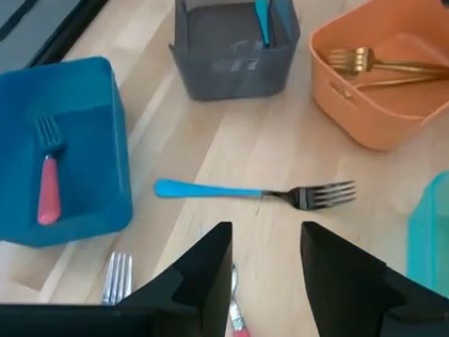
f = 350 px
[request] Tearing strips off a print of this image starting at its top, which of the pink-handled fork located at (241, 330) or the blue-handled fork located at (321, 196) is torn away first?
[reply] The blue-handled fork
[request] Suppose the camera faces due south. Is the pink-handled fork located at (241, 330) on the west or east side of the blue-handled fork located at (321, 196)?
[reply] East
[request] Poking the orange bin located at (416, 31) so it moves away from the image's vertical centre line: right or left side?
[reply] Left
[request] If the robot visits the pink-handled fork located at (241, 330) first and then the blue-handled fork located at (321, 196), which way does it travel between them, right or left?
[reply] Right
